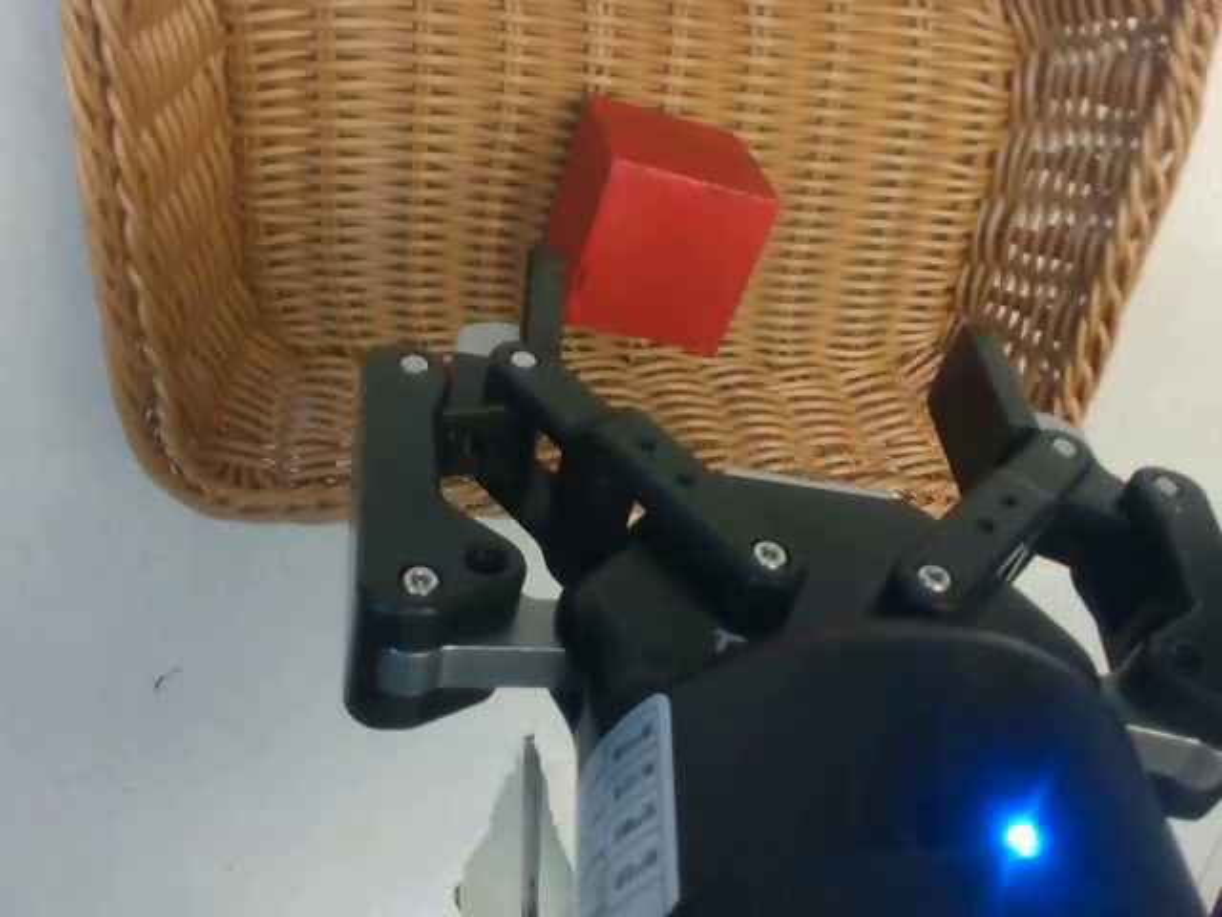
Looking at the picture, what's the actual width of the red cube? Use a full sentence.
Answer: The width of the red cube is 7 centimetres.
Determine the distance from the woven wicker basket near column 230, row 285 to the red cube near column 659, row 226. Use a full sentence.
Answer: The distance from the woven wicker basket to the red cube is 13 centimetres.
